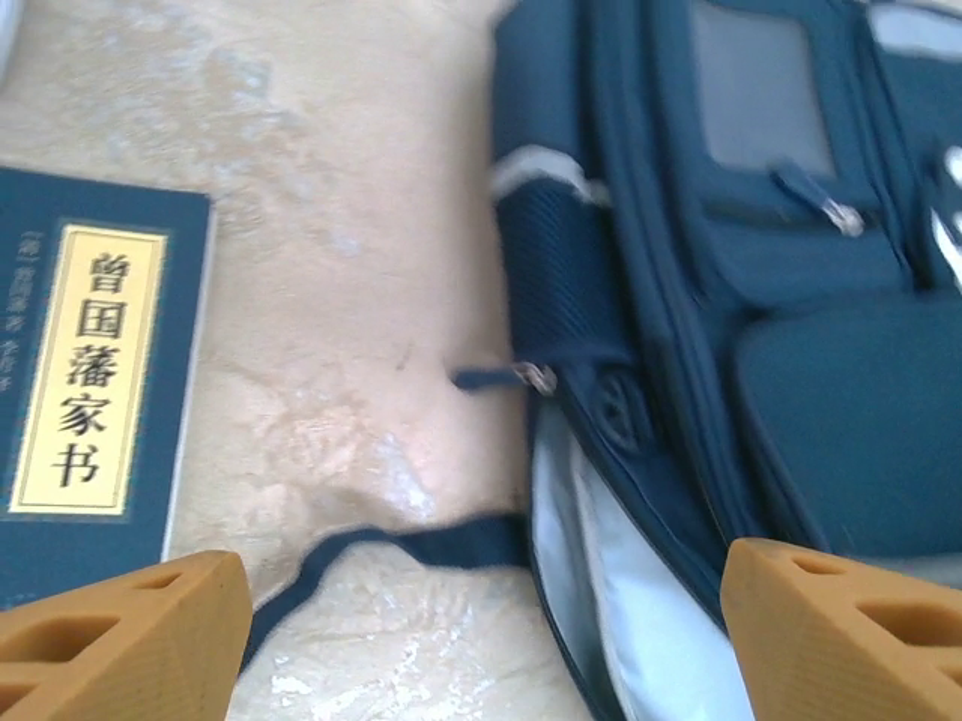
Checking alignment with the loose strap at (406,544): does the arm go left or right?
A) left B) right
A
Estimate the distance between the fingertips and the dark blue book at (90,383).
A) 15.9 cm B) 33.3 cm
A
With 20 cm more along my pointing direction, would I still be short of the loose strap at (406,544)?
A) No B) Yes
A
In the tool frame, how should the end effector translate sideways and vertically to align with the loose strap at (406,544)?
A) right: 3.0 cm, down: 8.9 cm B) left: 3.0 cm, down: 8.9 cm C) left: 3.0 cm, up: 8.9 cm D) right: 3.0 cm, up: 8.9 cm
B
